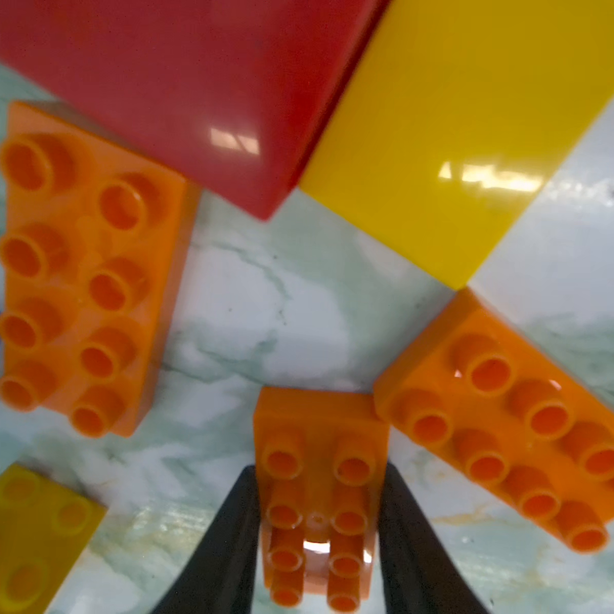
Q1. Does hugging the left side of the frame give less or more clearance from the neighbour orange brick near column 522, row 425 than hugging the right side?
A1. more

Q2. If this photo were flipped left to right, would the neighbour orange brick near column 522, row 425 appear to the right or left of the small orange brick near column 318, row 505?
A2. left

